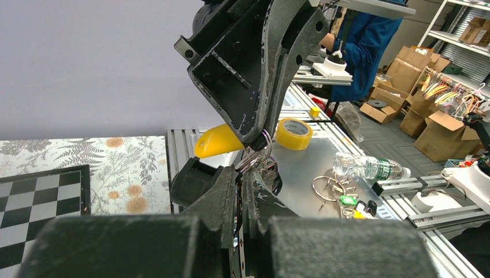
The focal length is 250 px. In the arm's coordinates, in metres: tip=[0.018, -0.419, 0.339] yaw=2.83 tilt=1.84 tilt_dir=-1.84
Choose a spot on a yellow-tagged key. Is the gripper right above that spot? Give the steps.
Yellow-tagged key: at (218, 142)
Where the gripper would land: (242, 172)
Gap right in the picture ≈ -0.017 m
Gap up in the picture ≈ 0.016 m
Picture right, in the arm's axes = (cos(yaw), sin(yaw)) = (cos(2.83), sin(2.83)) = (-0.952, 0.307)
Picture up, in the arm's axes = (-sin(yaw), cos(yaw)) = (-0.307, -0.952)
Move = gap right × picture right + gap up × picture up = -0.017 × (-0.952, 0.307) + 0.016 × (-0.307, -0.952) = (0.011, -0.020) m
New position = tip + move = (0.018, -0.419) + (0.011, -0.020) = (0.029, -0.439) m
Length of the move = √(0.011² + (-0.020)²) = 0.023 m
Lined up (within 0.02 m)? 0.023 ≥ 0.02, so no
